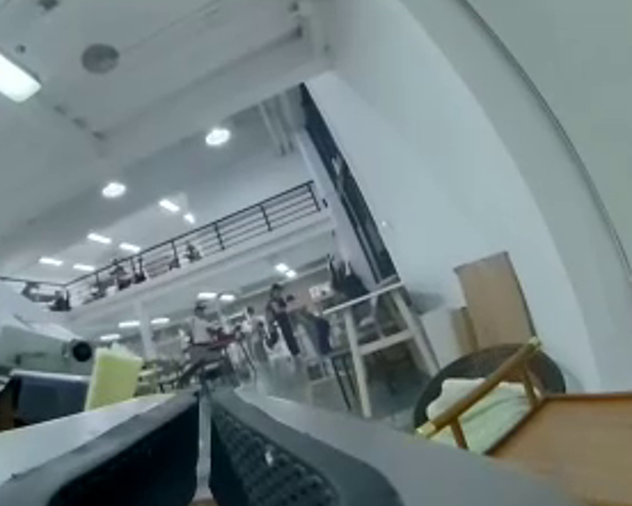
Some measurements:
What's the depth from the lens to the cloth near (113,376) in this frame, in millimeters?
About 143 millimeters.
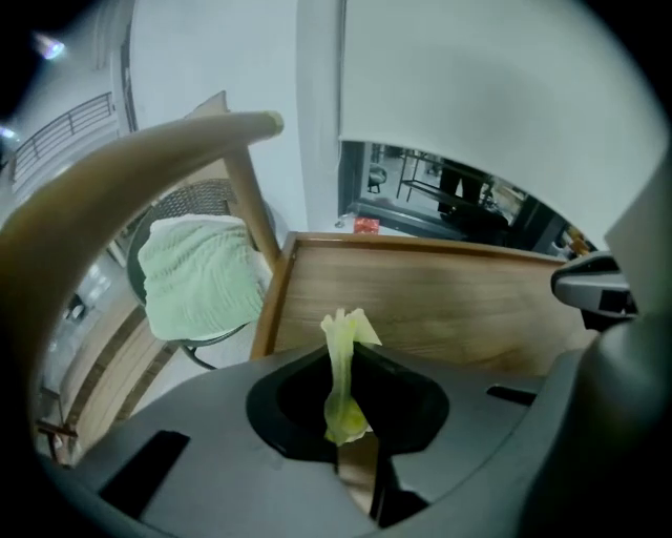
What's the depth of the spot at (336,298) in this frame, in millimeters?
About 139 millimeters.
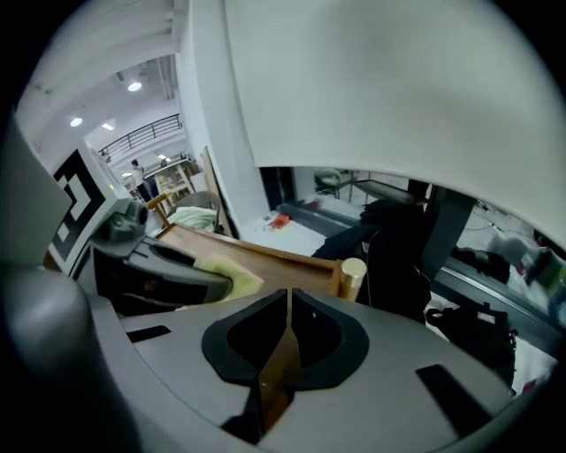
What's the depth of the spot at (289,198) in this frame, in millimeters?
About 1015 millimeters.
